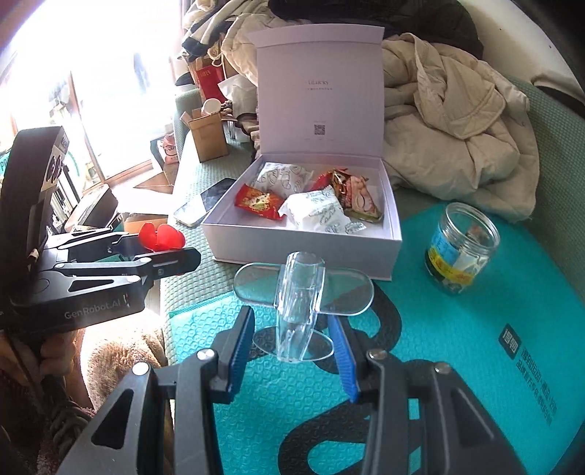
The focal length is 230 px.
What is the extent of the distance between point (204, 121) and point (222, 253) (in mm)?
397

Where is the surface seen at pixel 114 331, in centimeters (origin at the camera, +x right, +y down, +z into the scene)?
(-18.6, 8.3, 17.4)

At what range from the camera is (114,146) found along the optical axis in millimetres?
1751

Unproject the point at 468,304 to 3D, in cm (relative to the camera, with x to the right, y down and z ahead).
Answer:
(21.3, 6.2, 19.9)

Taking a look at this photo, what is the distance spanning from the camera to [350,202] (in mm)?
297

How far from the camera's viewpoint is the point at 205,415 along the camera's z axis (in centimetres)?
4.9

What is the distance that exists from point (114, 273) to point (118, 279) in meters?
0.01

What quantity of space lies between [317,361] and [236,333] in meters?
0.12

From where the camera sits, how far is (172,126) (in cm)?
103.9

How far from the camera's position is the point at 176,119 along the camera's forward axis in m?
0.86

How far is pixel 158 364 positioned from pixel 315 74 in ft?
1.56

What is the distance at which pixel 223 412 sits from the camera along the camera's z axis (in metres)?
0.15

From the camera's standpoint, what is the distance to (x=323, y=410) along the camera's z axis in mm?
153

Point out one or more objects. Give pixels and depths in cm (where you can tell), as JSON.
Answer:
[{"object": "clear plastic toy plane", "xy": [300, 300]}, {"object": "propeller", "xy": [161, 236], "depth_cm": 15.1}]

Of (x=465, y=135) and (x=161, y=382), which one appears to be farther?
(x=465, y=135)

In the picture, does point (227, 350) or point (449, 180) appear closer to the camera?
point (227, 350)

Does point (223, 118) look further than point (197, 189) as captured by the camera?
Yes

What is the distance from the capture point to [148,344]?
0.20 meters
